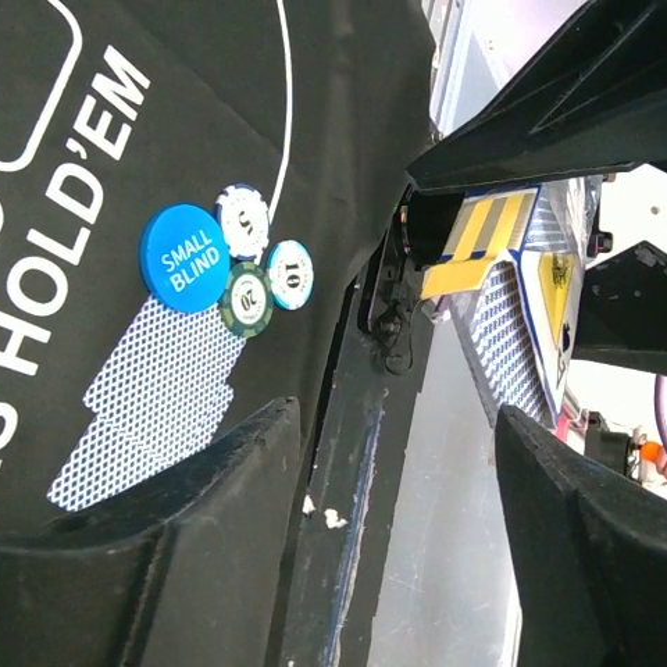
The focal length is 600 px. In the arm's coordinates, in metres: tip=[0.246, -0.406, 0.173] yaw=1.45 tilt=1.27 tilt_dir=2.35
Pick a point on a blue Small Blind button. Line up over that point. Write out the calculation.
Blue Small Blind button: at (182, 243)
Where the gripper would land: (23, 381)
Gap right in the image ≈ 0.070 m
Gap up in the image ≈ 0.058 m
Image right, in the arm's axes = (cos(yaw), sin(yaw)) = (cos(1.45), sin(1.45)) = (0.121, 0.993)
Image up, in the arm's axes = (-sin(yaw), cos(yaw)) = (-0.993, 0.121)
Move = gap right · image right + gap up · image up = 0.070 · (0.121, 0.993) + 0.058 · (-0.993, 0.121) = (-0.049, 0.077) m
New position = tip + move = (0.246, -0.406) + (-0.049, 0.077) = (0.197, -0.329) m
Length of the move = √((-0.049)² + 0.077²) = 0.091 m
Already lined up (within 0.02 m)? 0.091 ≥ 0.02, so no
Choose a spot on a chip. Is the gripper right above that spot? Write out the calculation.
Chip: at (248, 305)
Where the gripper would land: (23, 381)
Gap right in the image ≈ 0.116 m
Gap up in the image ≈ 0.030 m
Image right, in the arm's axes = (cos(yaw), sin(yaw)) = (cos(1.45), sin(1.45)) = (0.121, 0.993)
Image up, in the arm's axes = (-sin(yaw), cos(yaw)) = (-0.993, 0.121)
Move = gap right · image right + gap up · image up = 0.116 · (0.121, 0.993) + 0.030 · (-0.993, 0.121) = (-0.016, 0.119) m
New position = tip + move = (0.246, -0.406) + (-0.016, 0.119) = (0.230, -0.287) m
Length of the move = √((-0.016)² + 0.119²) = 0.120 m
Lined up (within 0.02 m)? 0.120 ≥ 0.02, so no
